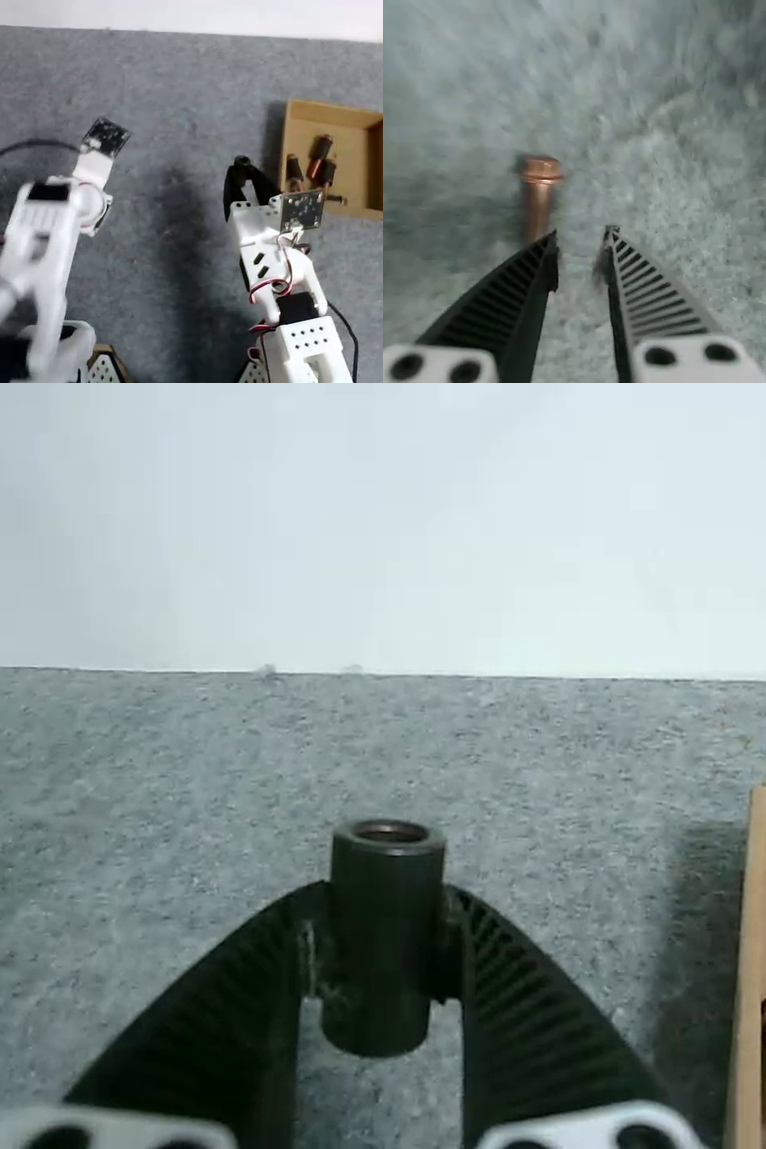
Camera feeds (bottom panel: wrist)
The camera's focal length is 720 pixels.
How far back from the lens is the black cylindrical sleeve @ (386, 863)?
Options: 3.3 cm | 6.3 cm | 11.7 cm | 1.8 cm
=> 11.7 cm
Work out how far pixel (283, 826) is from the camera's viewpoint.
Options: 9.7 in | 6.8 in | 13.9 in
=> 13.9 in
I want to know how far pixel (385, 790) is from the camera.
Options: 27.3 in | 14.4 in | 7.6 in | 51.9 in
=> 14.4 in
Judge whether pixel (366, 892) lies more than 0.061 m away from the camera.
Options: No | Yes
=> Yes
